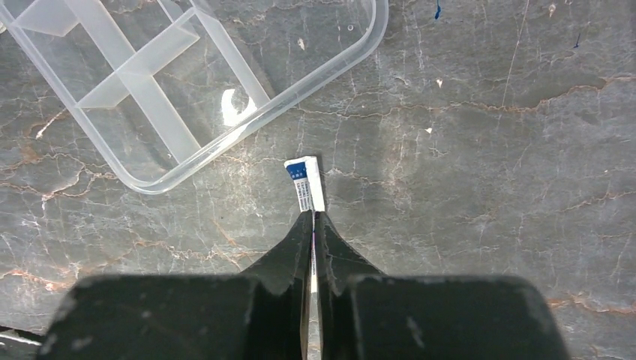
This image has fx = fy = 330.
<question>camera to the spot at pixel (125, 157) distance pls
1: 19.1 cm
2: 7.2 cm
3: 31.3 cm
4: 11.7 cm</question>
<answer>1: 19.1 cm</answer>
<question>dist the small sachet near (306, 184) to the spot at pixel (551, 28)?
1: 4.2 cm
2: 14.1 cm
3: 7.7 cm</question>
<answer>2: 14.1 cm</answer>
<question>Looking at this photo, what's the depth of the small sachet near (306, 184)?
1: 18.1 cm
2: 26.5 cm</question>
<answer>1: 18.1 cm</answer>
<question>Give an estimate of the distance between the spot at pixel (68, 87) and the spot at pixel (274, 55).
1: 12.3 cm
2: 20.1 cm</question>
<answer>1: 12.3 cm</answer>
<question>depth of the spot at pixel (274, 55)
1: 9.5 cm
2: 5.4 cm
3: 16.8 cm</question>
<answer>3: 16.8 cm</answer>
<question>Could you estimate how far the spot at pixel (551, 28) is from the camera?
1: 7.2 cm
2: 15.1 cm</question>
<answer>2: 15.1 cm</answer>
